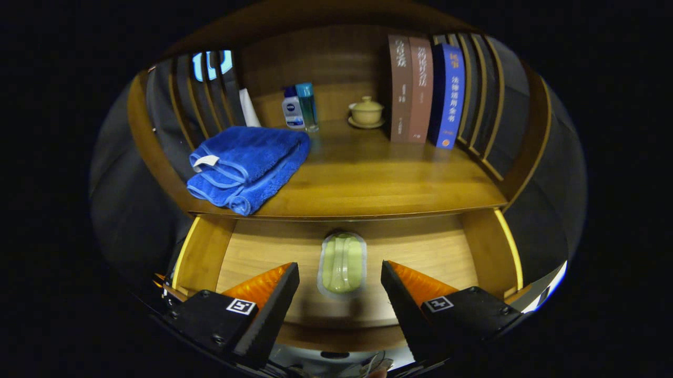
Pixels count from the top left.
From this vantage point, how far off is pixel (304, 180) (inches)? 10.0
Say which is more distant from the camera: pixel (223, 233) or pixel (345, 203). pixel (223, 233)
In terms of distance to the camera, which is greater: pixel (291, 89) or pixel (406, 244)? pixel (291, 89)
